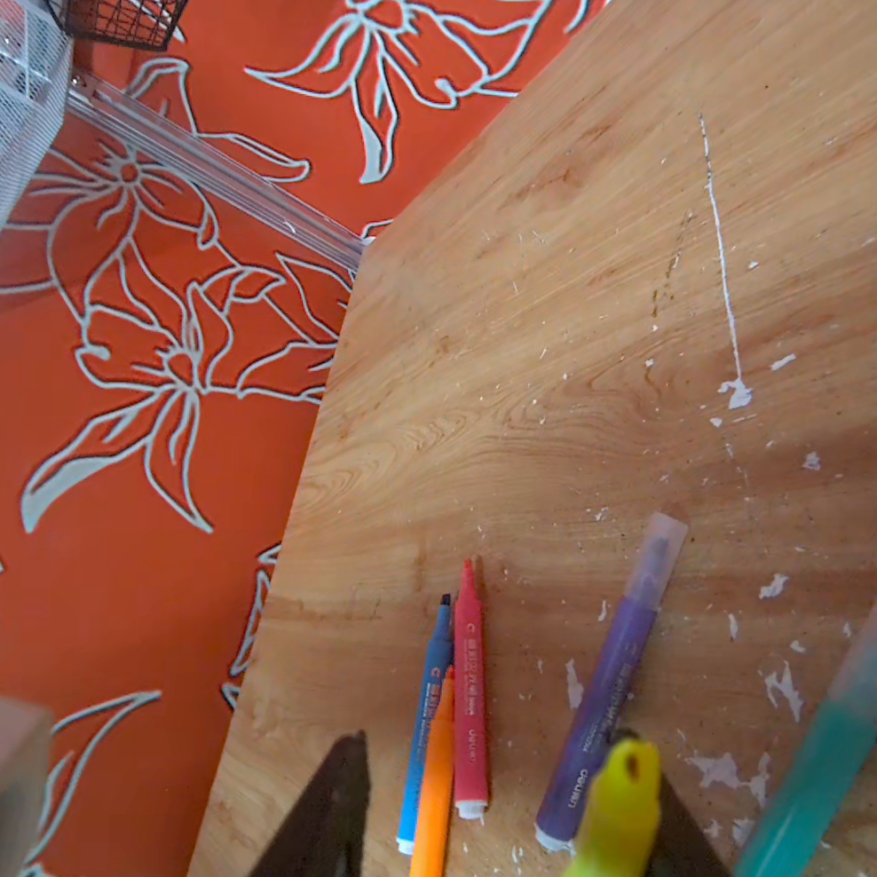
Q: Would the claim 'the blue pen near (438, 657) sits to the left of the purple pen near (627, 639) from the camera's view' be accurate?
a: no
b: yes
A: b: yes
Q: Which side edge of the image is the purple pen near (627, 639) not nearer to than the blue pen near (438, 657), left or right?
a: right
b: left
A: b: left
